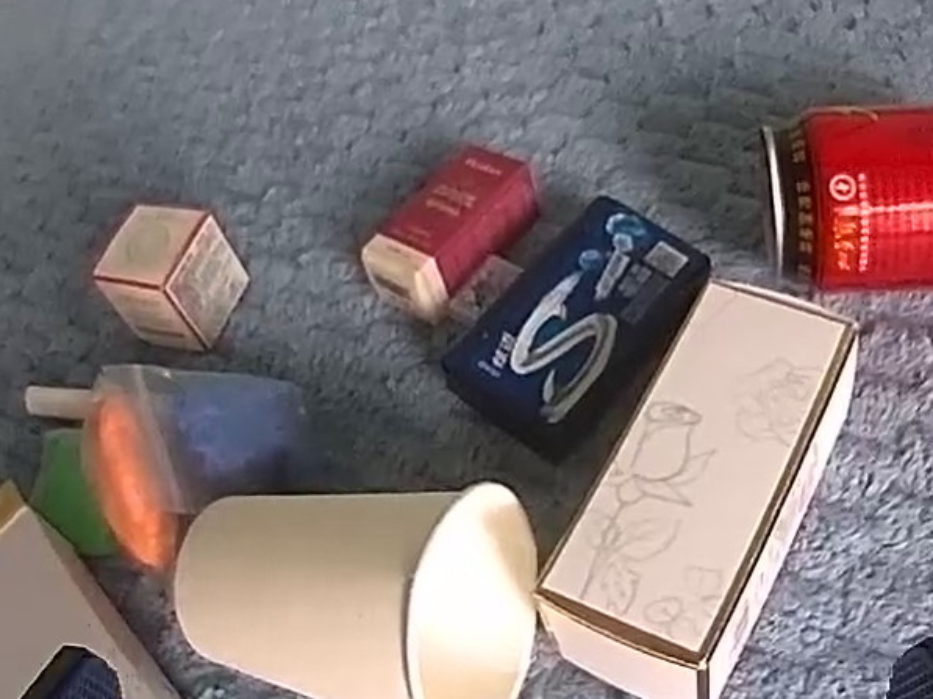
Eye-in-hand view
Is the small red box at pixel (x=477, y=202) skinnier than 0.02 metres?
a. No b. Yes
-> a
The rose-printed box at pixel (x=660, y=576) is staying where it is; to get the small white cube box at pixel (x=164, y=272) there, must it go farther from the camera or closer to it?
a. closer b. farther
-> a
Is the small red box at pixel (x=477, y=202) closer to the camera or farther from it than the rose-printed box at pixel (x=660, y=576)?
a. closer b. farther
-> b
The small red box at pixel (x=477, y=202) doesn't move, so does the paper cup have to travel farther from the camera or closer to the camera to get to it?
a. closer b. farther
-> b
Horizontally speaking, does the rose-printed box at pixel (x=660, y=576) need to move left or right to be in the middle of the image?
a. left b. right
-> a
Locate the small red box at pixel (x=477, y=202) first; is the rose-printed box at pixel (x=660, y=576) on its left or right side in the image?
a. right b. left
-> a
